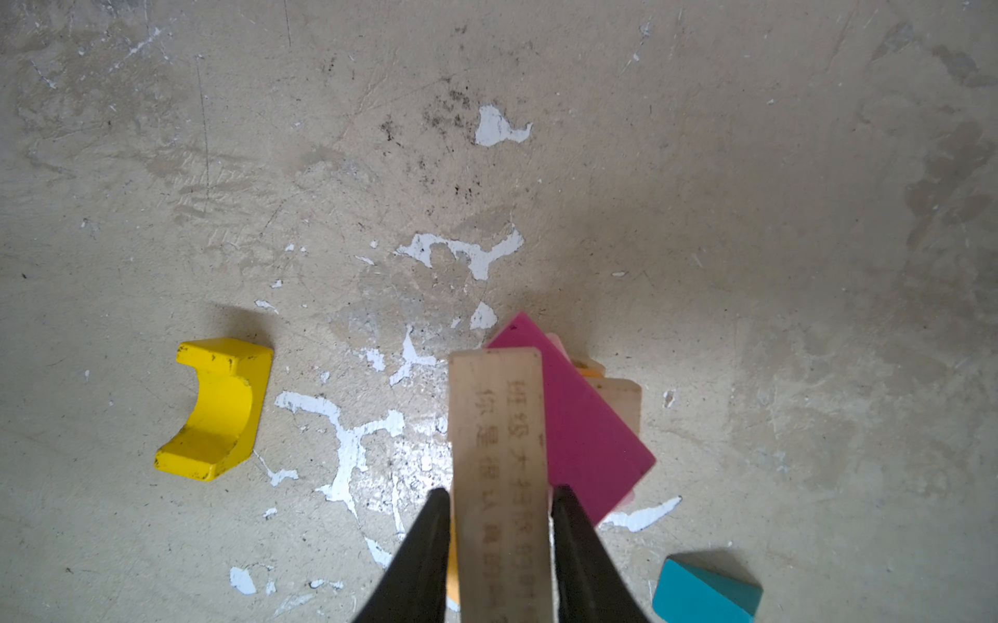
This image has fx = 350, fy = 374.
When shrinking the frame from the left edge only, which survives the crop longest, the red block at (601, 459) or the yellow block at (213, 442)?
the red block
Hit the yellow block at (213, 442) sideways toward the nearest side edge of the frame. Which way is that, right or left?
left
